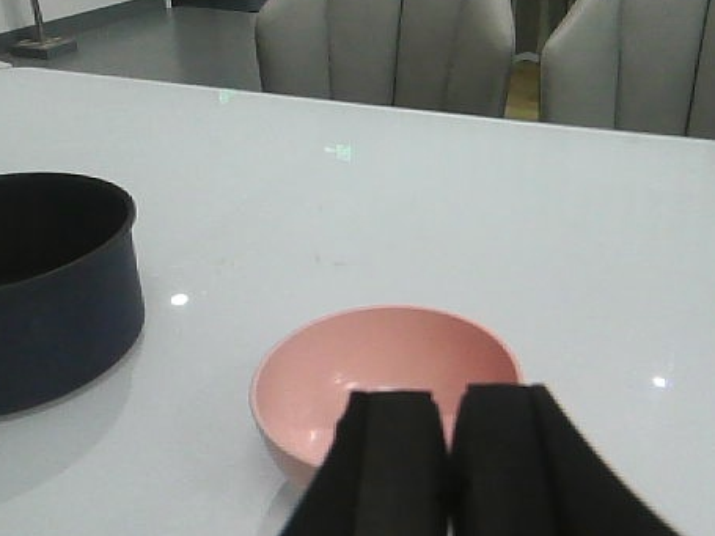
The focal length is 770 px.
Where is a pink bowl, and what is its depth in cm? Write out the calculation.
Pixel: (374, 348)
Edges: (257, 420), (499, 340)
Apparent size = √((499 - 257)² + (420 - 340)²) = 255 px
Physical size ≈ 13.4 cm
Distance = focal length · physical size / apparent size = 770 · 13.4 / 255 = 40.5 cm
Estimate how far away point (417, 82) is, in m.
1.431
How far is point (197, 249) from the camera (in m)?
0.629
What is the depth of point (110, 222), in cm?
52.9
